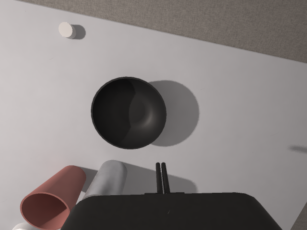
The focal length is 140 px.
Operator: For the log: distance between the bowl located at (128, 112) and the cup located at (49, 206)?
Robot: 259 mm
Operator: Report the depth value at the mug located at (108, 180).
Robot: 280 mm
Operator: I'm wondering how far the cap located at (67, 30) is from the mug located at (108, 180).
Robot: 286 mm
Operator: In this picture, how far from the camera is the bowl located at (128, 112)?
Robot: 309 mm
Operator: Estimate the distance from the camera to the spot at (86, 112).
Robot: 313 mm
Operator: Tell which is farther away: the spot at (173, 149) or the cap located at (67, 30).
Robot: the spot at (173, 149)
